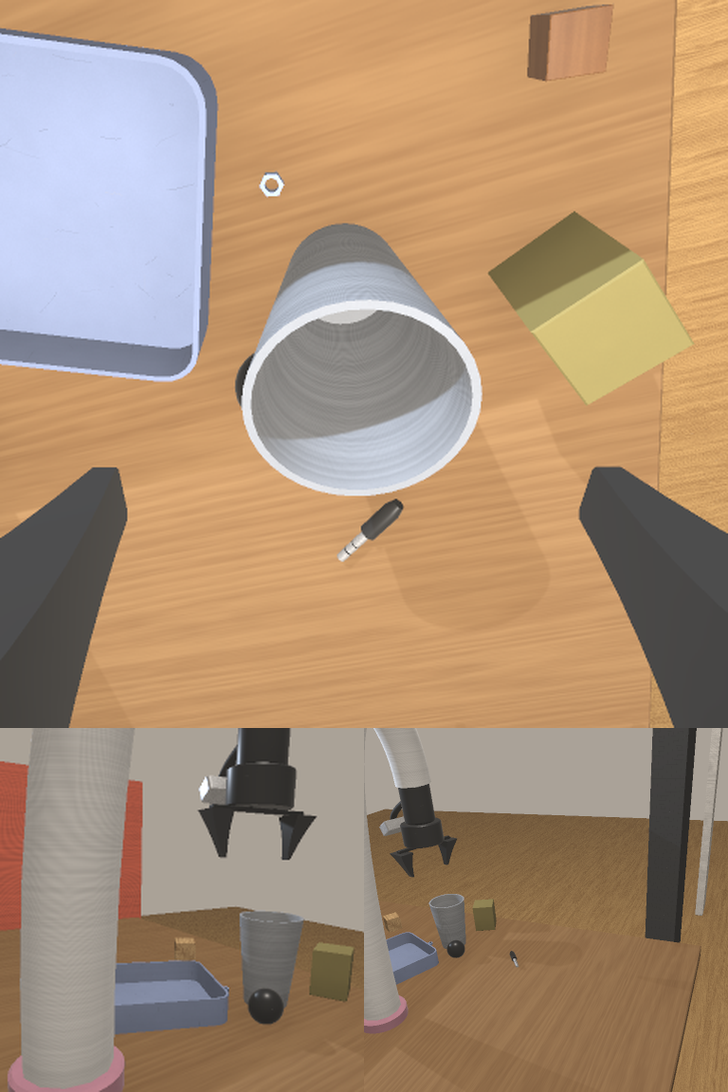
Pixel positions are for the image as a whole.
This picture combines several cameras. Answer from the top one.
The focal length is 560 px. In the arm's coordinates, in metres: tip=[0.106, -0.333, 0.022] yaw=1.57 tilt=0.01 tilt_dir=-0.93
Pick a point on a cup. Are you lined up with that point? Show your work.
Cup: at (356, 372)
Spot straight below the gripper: (332, 278)
Offset right in the picture ≈ 0.014 m
Offset up in the picture ≈ -0.059 m
Picture right, in the arm's axes = (cos(yaw), sin(yaw)) = (cos(1.57), sin(1.57)) = (0.001, 1.000)
Picture up, in the arm's axes = (-sin(yaw), cos(yaw)) = (-1.000, 0.001)
Move = offset right × picture right + offset up × picture up = 0.014 × (0.001, 1.000) + (-0.059) × (-1.000, 0.001) = (0.059, 0.014) m
New position = tip + move = (0.106, -0.333) + (0.059, 0.014) = (0.165, -0.319) m
Length of the move = √(0.059² + 0.014²) = 0.061 m
Lined up (within 0.02 m)? 0.061 ≥ 0.02, so no
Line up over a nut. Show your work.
Nut: at (268, 190)
Spot straight below the gripper: (332, 278)
Offset right in the picture ≈ -0.027 m
Offset up in the picture ≈ 0.013 m
Picture right, in the arm's axes = (cos(yaw), sin(yaw)) = (cos(1.57), sin(1.57)) = (0.001, 1.000)
Picture up, in the arm's axes = (-sin(yaw), cos(yaw)) = (-1.000, 0.001)
Move = offset right × picture right + offset up × picture up = -0.027 × (0.001, 1.000) + 0.013 × (-1.000, 0.001) = (-0.013, -0.027) m
New position = tip + move = (0.106, -0.333) + (-0.013, -0.027) = (0.093, -0.360) m
Length of the move = √((-0.013)² + (-0.027)²) = 0.030 m
Lined up before moving (within 0.02 m)? 0.030 ≥ 0.02, so no
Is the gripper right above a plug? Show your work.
Plug: at (374, 528)
Spot straight below the gripper: (332, 278)
Offset right in the picture ≈ 0.033 m
Offset up in the picture ≈ -0.196 m
Picture right, in the arm's axes = (cos(yaw), sin(yaw)) = (cos(1.57), sin(1.57)) = (0.001, 1.000)
Picture up, in the arm's axes = (-sin(yaw), cos(yaw)) = (-1.000, 0.001)
Move = offset right × picture right + offset up × picture up = 0.033 × (0.001, 1.000) + (-0.196) × (-1.000, 0.001) = (0.196, 0.033) m
New position = tip + move = (0.106, -0.333) + (0.196, 0.033) = (0.302, -0.300) m
Length of the move = √(0.196² + 0.033²) = 0.199 m
Lined up (within 0.02 m)? 0.199 ≥ 0.02, so no
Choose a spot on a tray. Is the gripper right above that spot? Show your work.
Tray: at (26, 190)
Spot straight below the gripper: (332, 278)
Offset right in the picture ≈ -0.138 m
Offset up in the picture ≈ 0.013 m
Picture right, in the arm's axes = (cos(yaw), sin(yaw)) = (cos(1.57), sin(1.57)) = (0.001, 1.000)
Picture up, in the arm's axes = (-sin(yaw), cos(yaw)) = (-1.000, 0.001)
Move = offset right × picture right + offset up × picture up = -0.138 × (0.001, 1.000) + 0.013 × (-1.000, 0.001) = (-0.013, -0.138) m
New position = tip + move = (0.106, -0.333) + (-0.013, -0.138) = (0.093, -0.471) m
Length of the move = √((-0.013)² + (-0.138)²) = 0.139 m
Lined up (within 0.02 m)? 0.139 ≥ 0.02, so no
